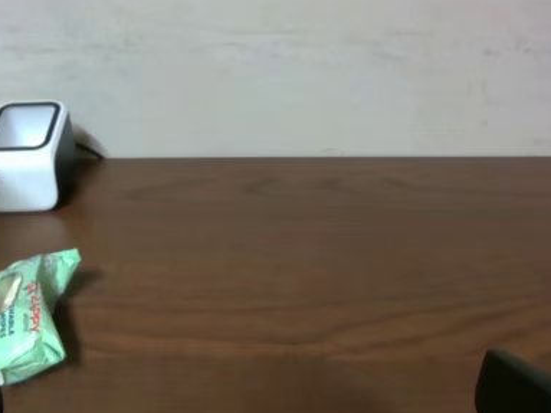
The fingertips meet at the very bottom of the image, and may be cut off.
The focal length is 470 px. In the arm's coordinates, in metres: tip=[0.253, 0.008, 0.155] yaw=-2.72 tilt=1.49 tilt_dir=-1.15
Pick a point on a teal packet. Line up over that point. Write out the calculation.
Teal packet: at (9, 334)
Where the gripper would land: below the image
Gap right in the image ~ -0.144 m
Gap up in the image ~ 0.156 m
Image right, in the arm's axes = (cos(yaw), sin(yaw)) = (cos(-2.72), sin(-2.72)) = (-0.912, -0.409)
Image up, in the arm's axes = (-sin(yaw), cos(yaw)) = (0.409, -0.912)
Move = gap right * image right + gap up * image up = -0.144 * (-0.912, -0.409) + 0.156 * (0.409, -0.912) = (0.195, -0.083) m
New position = tip + move = (0.253, 0.008) + (0.195, -0.083) = (0.448, -0.075) m
Length of the move = sqrt(0.195**2 + (-0.083)**2) = 0.212 m
Already lined up (within 0.02 m)? 0.212 >= 0.02, so no
